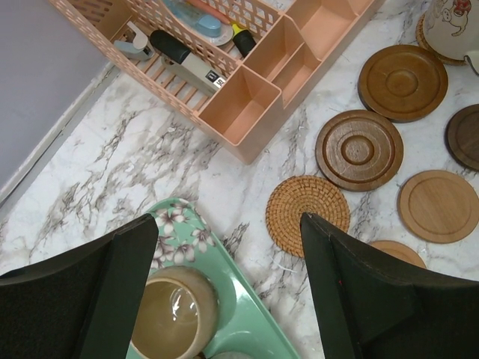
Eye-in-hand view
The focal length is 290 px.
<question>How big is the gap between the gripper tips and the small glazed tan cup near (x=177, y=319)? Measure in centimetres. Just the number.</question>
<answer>28.2</answer>
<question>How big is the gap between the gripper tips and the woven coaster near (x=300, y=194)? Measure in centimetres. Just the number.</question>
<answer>25.1</answer>
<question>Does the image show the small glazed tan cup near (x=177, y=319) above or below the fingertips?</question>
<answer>below</answer>
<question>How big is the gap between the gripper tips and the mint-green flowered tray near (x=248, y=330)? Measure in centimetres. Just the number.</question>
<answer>27.4</answer>
